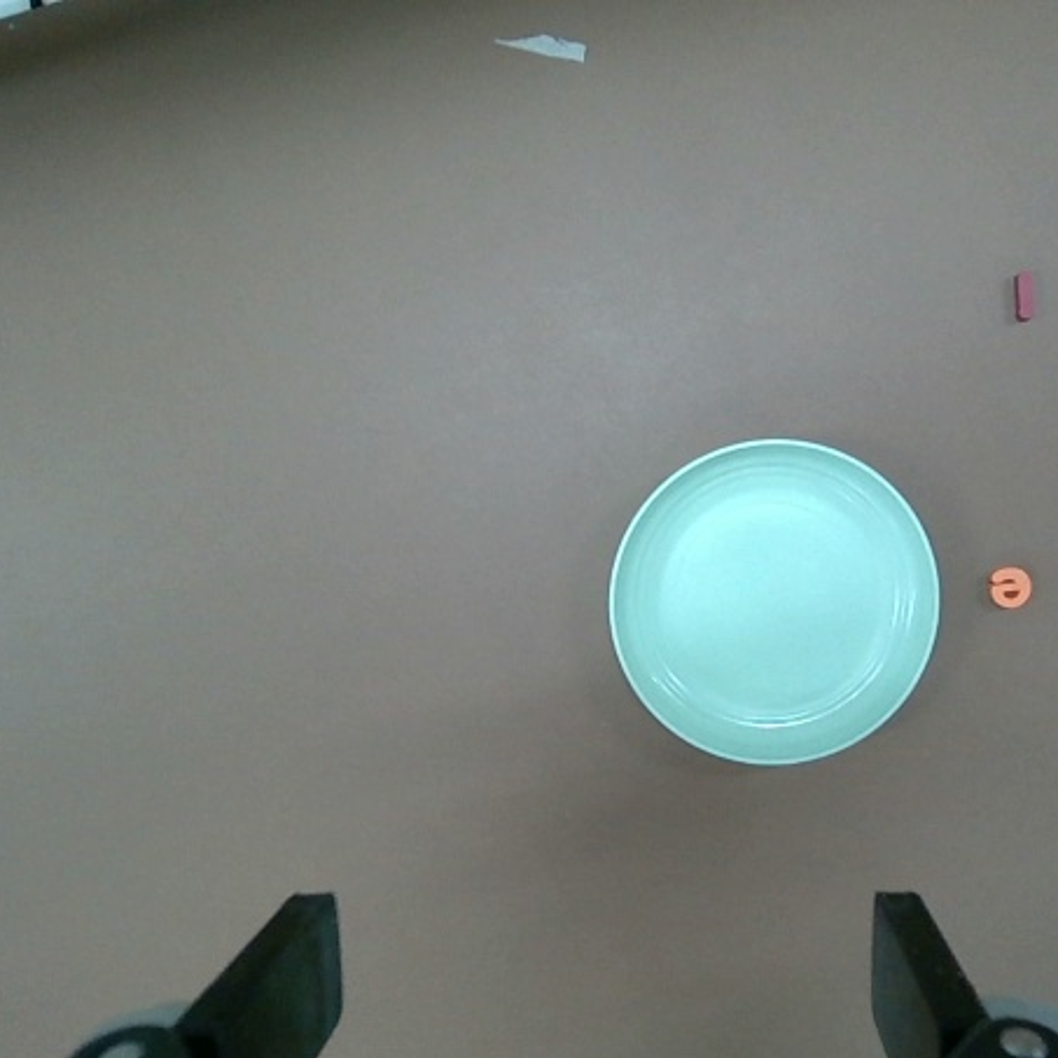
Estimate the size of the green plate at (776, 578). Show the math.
Real size ~ 19.8 cm
Edge pixels: (658, 718), (890, 485)
Size in the image = sqrt((890 - 658)**2 + (718 - 485)**2) = 329 px
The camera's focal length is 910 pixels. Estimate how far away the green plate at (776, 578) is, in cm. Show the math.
Distance = focal length * real size / size in the image = 910 * 19.8 / 329 = 54.8 cm
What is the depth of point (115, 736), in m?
0.58
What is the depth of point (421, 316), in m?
0.55
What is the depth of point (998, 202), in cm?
54.2
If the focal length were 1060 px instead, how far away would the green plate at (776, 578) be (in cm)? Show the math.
Distance = focal length * real size / size in the image = 1060 * 19.8 / 329 = 63.8 cm
